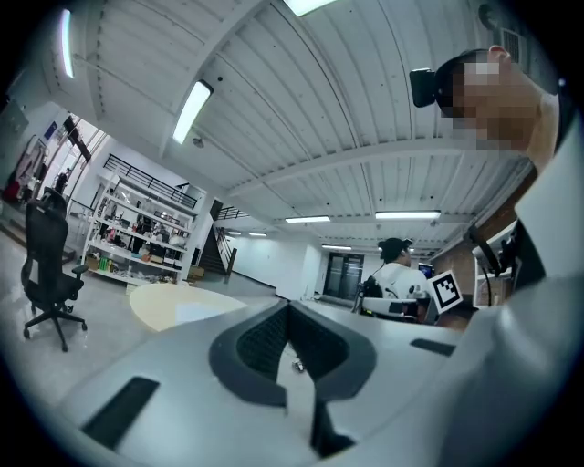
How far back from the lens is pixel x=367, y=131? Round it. 132cm
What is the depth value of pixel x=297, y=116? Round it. 136cm
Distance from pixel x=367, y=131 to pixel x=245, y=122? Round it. 160cm
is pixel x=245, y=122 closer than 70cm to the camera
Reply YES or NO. NO
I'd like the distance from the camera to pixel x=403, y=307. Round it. 19cm
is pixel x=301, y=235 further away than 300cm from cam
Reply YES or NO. YES
